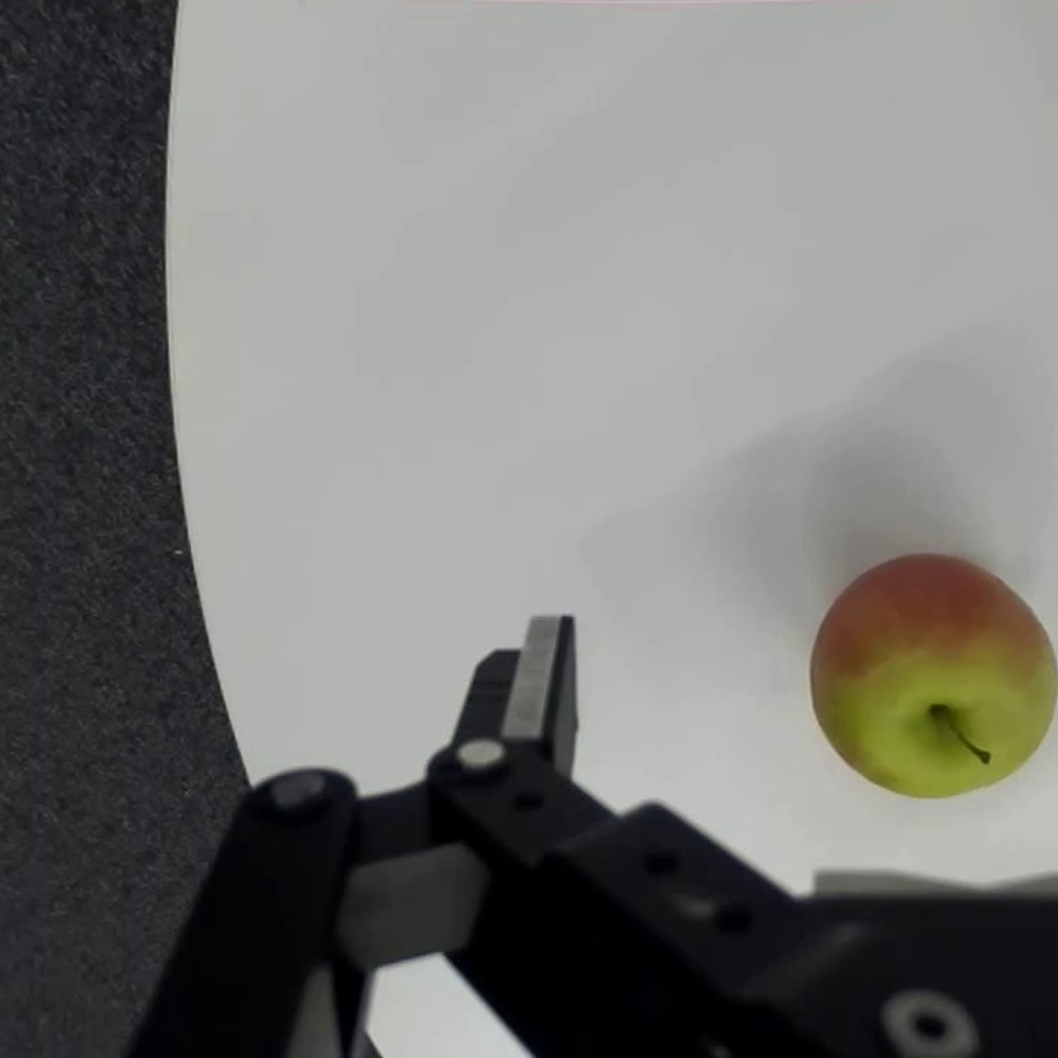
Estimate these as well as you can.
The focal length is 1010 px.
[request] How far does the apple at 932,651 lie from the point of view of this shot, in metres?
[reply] 0.260
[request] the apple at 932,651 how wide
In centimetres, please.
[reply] 6.4
